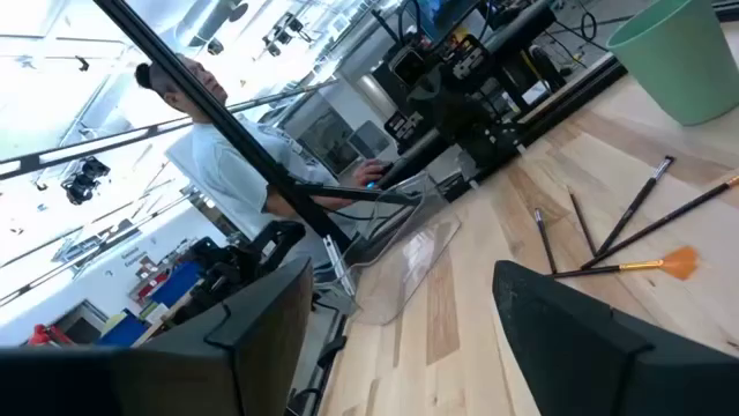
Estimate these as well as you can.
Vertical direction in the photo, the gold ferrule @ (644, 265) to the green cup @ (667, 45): up.
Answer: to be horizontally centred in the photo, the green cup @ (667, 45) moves left.
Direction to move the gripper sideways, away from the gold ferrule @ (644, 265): left.
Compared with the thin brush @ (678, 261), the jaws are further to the left in the image.
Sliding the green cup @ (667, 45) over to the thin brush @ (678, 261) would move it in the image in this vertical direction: down.
